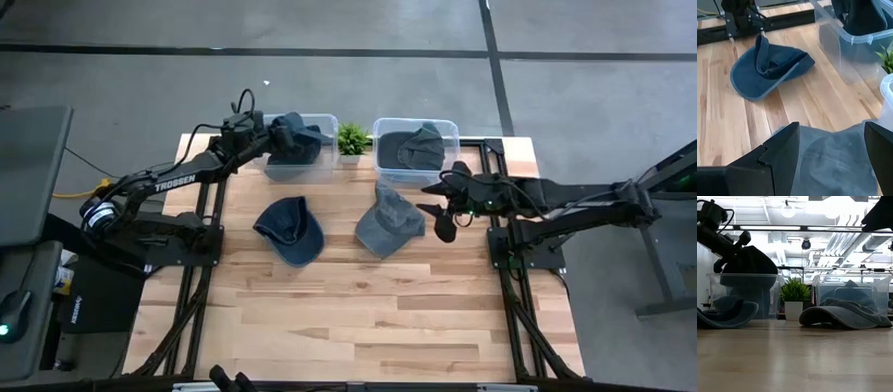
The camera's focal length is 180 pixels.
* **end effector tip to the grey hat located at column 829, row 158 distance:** 7.5 inches
